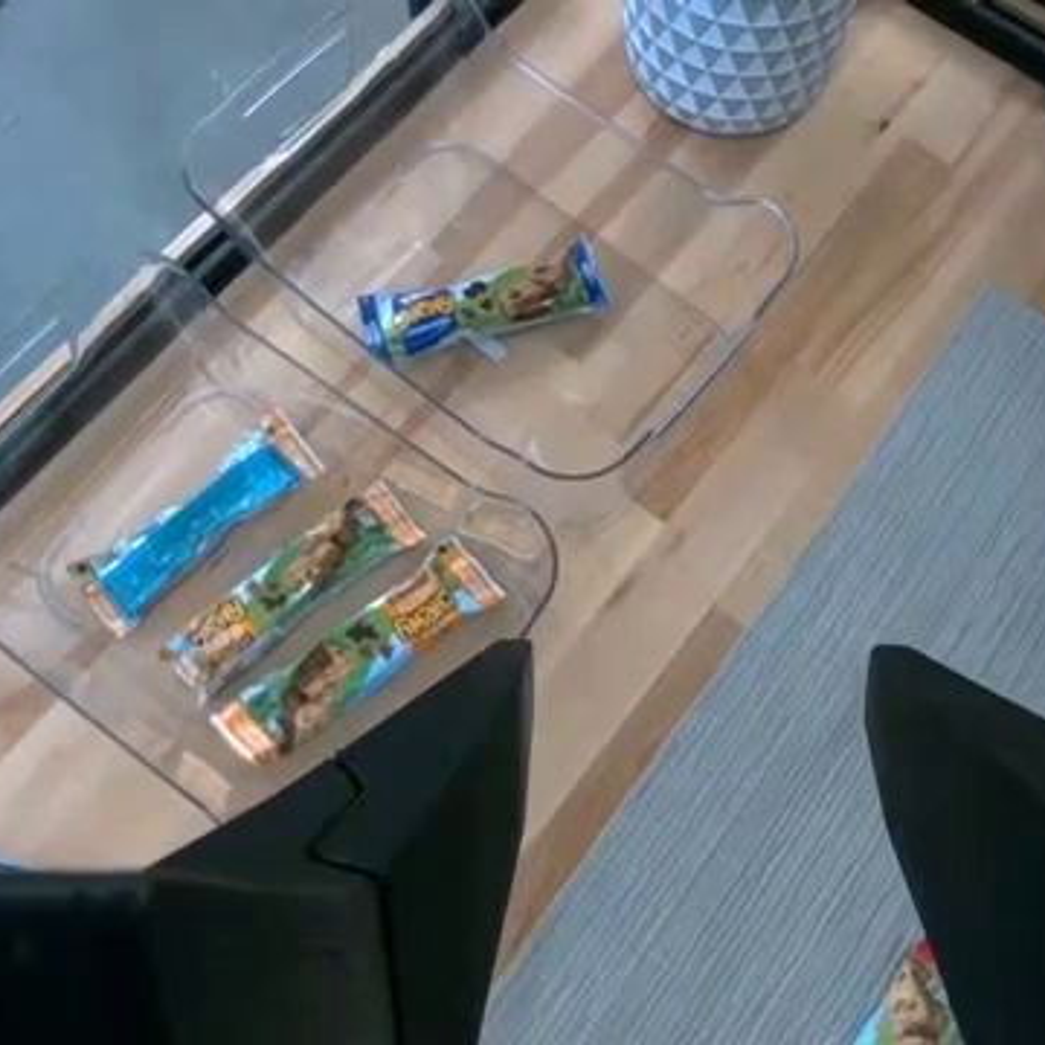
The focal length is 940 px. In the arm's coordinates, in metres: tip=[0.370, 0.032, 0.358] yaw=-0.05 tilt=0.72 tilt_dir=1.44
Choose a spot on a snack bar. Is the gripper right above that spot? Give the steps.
Snack bar: at (477, 300)
Where the gripper would land: (604, 844)
Offset right in the image ≈ -0.071 m
Offset up in the image ≈ 0.275 m
Image right, in the arm's axes = (cos(yaw), sin(yaw)) = (cos(-0.05), sin(-0.05)) = (0.999, -0.050)
Image up, in the arm's axes = (-sin(yaw), cos(yaw)) = (0.050, 0.999)
Move = offset right * image right + offset up * image up = -0.071 * (0.999, -0.050) + 0.275 * (0.050, 0.999) = (-0.057, 0.278) m
Goal = tip + move = (0.370, 0.032) + (-0.057, 0.278) = (0.313, 0.310) m
Length of the move = sqrt((-0.057)^2 + 0.278^2) = 0.284 m
Lined up (within 0.02 m)? 0.284 >= 0.02, so no
